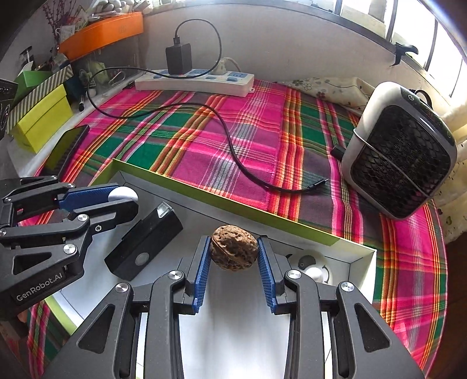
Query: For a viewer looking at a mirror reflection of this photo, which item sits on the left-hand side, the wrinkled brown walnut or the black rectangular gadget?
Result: The wrinkled brown walnut.
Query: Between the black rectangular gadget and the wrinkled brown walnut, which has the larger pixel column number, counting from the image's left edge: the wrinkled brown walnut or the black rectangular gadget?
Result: The wrinkled brown walnut.
